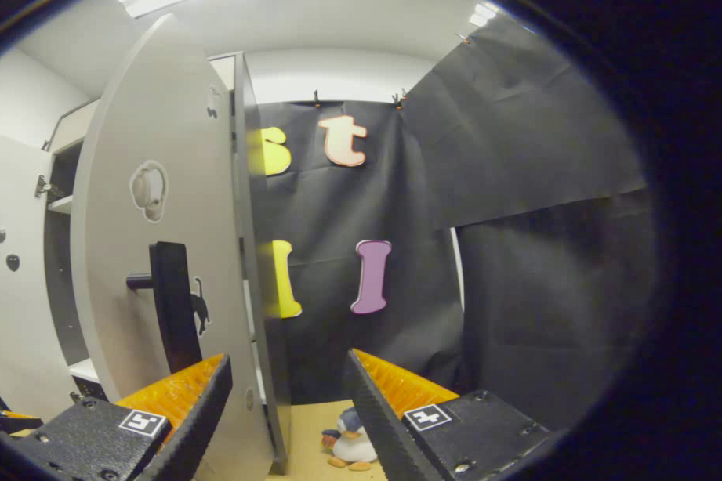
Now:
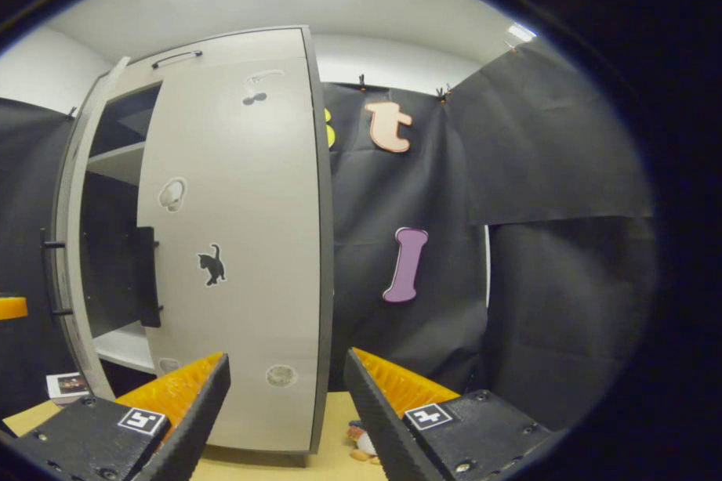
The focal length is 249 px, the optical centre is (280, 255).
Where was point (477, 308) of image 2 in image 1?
[452, 310]
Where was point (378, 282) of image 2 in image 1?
[345, 296]
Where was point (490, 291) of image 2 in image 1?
[464, 292]
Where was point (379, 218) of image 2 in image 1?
[339, 233]
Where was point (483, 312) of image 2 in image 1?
[459, 313]
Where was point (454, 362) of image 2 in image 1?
[434, 367]
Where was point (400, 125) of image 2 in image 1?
[355, 138]
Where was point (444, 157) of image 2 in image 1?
[403, 165]
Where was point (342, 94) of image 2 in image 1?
[296, 112]
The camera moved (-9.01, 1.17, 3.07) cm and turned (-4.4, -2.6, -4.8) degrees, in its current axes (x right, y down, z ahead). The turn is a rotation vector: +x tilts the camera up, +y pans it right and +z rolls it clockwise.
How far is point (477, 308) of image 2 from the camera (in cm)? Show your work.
In image 1: (452, 310)
Lens distortion: too large to triangulate
Depth by eye ≈ 76.2 cm
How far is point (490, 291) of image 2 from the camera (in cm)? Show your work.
In image 1: (464, 292)
Lens distortion: too large to triangulate
Depth by eye ≈ 69.8 cm
